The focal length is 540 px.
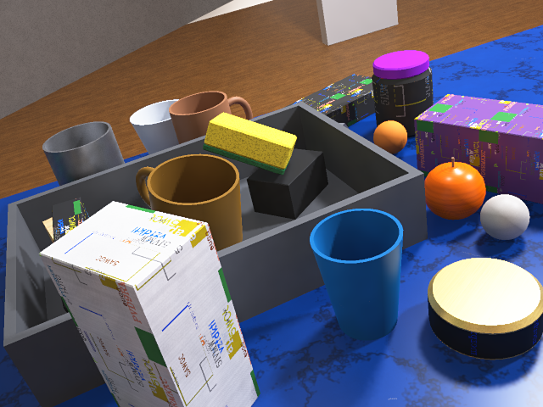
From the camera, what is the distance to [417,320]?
1.475 ft

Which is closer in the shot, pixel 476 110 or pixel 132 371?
pixel 132 371

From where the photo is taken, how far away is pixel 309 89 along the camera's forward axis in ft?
9.245

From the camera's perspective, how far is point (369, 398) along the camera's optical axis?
15.50 inches

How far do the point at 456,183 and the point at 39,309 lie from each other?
0.422m

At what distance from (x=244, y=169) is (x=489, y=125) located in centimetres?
30.5

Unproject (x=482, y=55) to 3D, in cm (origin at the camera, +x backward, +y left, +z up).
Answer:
(-94.0, -36.6, 25.7)

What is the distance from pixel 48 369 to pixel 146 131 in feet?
1.325

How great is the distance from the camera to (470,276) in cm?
43.0

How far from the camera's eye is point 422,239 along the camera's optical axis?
536mm

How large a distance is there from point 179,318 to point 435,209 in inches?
12.37

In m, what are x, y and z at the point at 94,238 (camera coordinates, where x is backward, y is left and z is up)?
(-0.344, 0.112, -0.022)

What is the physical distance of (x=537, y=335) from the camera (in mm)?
396

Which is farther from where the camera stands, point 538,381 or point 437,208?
point 437,208

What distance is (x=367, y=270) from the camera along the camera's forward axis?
15.40 inches

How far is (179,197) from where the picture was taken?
57.7cm

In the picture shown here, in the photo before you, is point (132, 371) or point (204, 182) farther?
point (204, 182)
